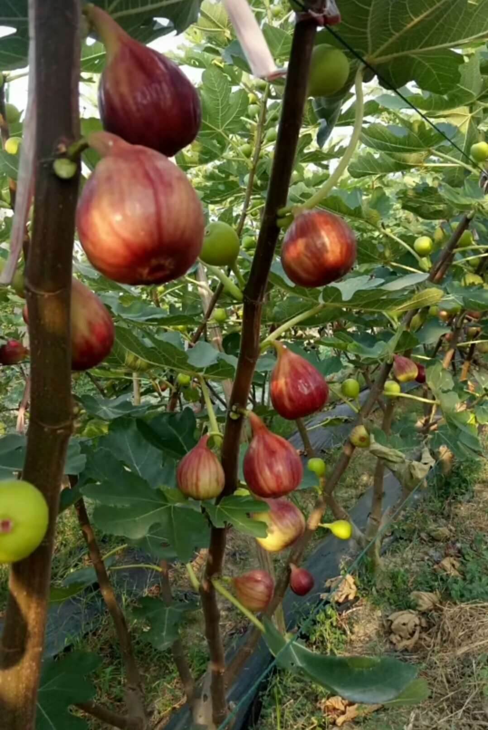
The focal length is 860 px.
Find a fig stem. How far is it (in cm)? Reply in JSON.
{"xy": [350, 145], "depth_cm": 50.1}
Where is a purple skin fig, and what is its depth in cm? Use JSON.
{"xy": [138, 215], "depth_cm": 39.3}
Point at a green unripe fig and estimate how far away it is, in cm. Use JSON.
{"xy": [327, 71], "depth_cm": 49.8}
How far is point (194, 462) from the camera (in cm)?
64.7
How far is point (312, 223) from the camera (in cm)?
51.3
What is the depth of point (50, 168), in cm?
39.9
